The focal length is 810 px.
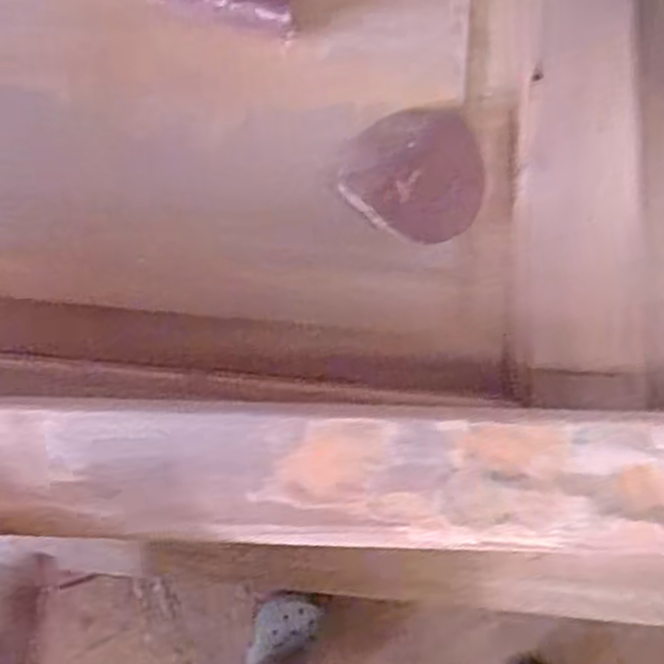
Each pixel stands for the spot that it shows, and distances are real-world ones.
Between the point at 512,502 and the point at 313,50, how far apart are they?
0.273 m

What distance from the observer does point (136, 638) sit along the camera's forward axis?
1375 millimetres

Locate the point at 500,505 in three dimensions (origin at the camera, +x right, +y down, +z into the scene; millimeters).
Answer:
(69, 71, 336)

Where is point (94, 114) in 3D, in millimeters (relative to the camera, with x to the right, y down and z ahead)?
(-136, -125, 463)

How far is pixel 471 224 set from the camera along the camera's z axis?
17.08 inches

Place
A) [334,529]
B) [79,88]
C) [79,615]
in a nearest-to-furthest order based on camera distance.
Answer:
[334,529], [79,88], [79,615]

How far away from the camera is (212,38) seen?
460mm

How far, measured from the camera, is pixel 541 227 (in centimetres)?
42.9

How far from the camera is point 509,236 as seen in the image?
431 mm

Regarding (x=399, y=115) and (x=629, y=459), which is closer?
(x=629, y=459)

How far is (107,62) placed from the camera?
1.539 ft

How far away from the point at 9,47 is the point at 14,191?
93 mm

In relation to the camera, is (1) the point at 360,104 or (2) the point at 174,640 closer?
(1) the point at 360,104

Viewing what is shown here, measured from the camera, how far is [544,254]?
0.425 meters

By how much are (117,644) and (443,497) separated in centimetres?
120.6

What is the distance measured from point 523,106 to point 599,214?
3.00 inches

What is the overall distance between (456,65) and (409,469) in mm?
250

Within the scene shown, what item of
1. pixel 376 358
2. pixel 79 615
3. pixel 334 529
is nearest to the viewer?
pixel 334 529

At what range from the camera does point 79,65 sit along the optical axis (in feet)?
1.542

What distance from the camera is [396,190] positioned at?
42.2 centimetres

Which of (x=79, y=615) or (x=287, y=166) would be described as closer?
(x=287, y=166)

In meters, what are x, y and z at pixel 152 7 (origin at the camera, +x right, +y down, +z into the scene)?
(-0.104, -0.188, 0.468)

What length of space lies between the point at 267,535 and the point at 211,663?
1140mm
